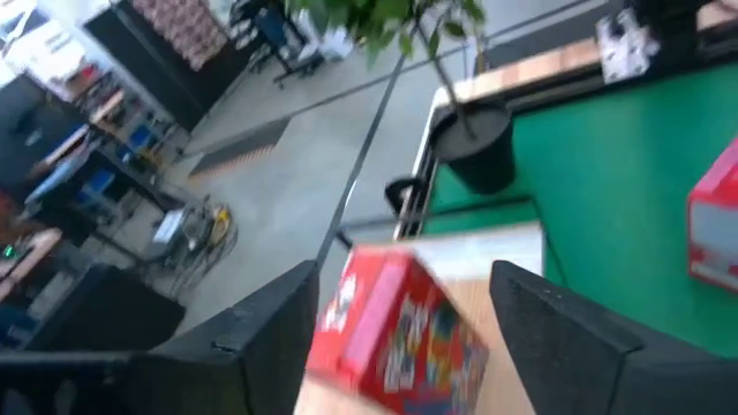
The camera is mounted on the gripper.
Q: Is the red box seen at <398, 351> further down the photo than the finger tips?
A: yes
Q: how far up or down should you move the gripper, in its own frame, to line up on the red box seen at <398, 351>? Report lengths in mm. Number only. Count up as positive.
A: -71
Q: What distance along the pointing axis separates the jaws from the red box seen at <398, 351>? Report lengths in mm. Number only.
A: 51
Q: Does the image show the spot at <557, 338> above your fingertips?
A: no
